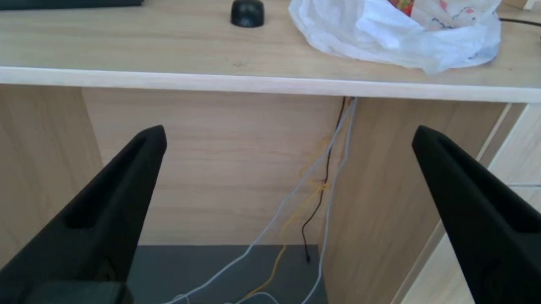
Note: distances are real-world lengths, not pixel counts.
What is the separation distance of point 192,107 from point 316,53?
539mm

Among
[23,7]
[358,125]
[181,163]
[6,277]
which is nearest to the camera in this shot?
[6,277]

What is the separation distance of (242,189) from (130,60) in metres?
0.763

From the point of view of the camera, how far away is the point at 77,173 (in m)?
0.837

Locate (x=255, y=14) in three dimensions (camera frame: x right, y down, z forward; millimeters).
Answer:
(-22, -203, 471)

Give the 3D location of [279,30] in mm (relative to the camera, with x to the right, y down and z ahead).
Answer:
(14, -180, 472)

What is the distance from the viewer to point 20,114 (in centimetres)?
61.9

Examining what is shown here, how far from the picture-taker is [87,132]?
2.846 feet

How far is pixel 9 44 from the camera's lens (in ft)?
1.256

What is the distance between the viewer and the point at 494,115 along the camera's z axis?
0.424 m

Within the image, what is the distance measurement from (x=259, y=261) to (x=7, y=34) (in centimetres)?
102.0

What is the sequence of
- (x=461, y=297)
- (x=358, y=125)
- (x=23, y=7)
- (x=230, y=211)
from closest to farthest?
(x=23, y=7), (x=461, y=297), (x=358, y=125), (x=230, y=211)

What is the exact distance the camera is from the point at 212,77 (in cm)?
35.0

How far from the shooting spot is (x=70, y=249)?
0.072m

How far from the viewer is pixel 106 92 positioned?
0.836m

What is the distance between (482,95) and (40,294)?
447 mm

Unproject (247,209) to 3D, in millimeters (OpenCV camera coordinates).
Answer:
(-82, 208, 1160)

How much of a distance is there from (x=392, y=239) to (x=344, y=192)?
29.6cm

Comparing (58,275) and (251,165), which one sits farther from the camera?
(251,165)

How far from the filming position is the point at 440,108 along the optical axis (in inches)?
20.83

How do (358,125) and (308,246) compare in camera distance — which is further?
(308,246)

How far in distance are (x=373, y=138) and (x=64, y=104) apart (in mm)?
747
